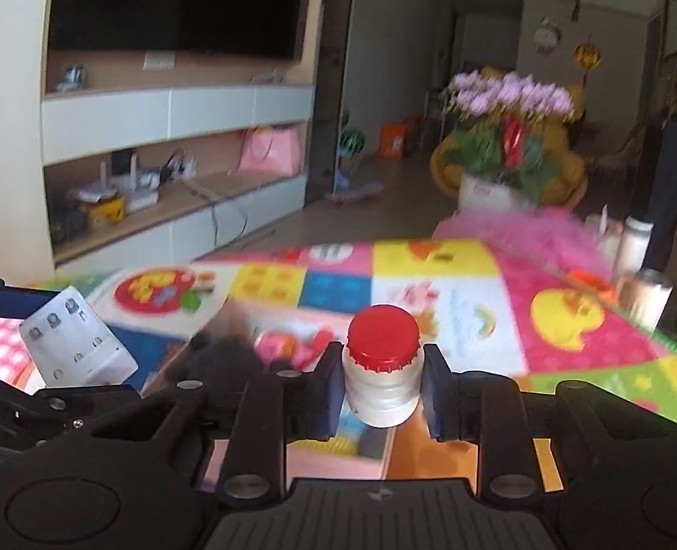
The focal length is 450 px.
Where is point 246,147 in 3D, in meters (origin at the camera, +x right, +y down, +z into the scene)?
(-0.520, -0.700, 2.415)

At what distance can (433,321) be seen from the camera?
1.969 ft

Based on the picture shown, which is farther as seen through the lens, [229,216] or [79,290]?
[229,216]

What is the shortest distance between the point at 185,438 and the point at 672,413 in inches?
22.03

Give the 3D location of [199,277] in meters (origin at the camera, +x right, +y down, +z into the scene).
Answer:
(-0.203, 0.005, 0.638)

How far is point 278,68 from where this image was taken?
231.7 centimetres

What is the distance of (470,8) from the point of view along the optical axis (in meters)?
5.256

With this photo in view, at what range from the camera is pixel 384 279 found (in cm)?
67.0

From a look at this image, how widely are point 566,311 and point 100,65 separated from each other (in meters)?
1.637

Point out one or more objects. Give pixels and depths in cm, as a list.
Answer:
- small white red-capped bottle [383,365]: 10.7 cm

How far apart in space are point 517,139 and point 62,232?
1.503 m

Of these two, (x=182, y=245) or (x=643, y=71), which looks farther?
(x=643, y=71)

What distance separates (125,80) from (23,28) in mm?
610

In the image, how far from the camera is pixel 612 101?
436.5 centimetres

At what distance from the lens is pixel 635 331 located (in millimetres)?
550

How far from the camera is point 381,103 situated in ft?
13.880

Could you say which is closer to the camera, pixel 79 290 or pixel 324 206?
pixel 79 290

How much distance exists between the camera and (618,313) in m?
0.584
